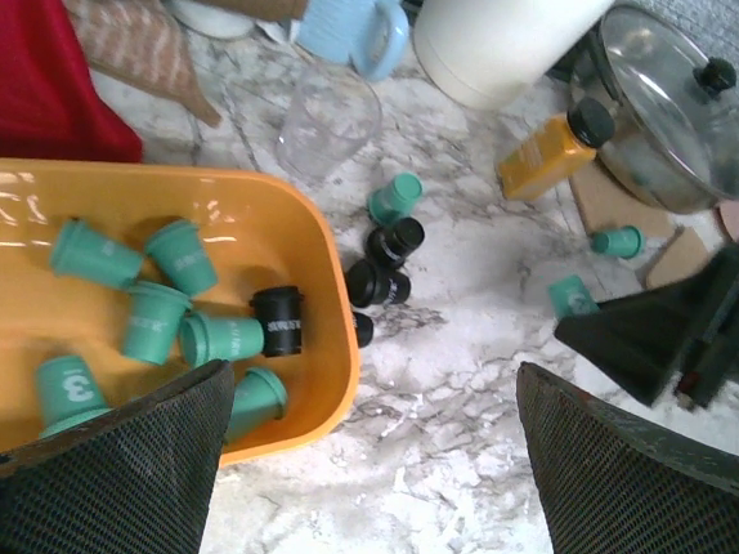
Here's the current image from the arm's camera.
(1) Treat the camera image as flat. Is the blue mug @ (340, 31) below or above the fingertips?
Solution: In the camera image, the blue mug @ (340, 31) is above the fingertips.
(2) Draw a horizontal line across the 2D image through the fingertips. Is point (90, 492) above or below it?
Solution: Point (90, 492) appears below the fingertips in the 2D image.
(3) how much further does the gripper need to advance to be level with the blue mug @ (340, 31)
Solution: Roughly 0.351 m ahead of the tips.
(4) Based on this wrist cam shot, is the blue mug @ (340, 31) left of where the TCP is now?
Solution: Yes.
